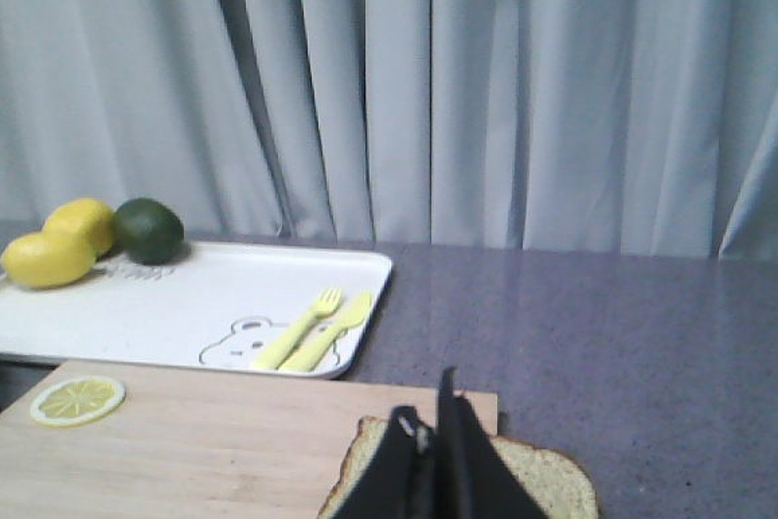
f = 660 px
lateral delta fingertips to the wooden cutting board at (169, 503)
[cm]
The lateral shift required before the jaws line up with the wooden cutting board at (169, 503) is 14.5cm to the left.
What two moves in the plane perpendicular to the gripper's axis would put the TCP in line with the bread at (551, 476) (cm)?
To center the bread at (551, 476) on the tool axis, the gripper moves 7.0cm to the right and 16.9cm down.
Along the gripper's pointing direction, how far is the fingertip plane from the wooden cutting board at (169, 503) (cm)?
The fingertips would draw level with the wooden cutting board at (169, 503) after a forward move of 20.7cm.
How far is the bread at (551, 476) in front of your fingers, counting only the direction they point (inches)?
To be level with the bread at (551, 476), the gripper must still advance 8.4in.
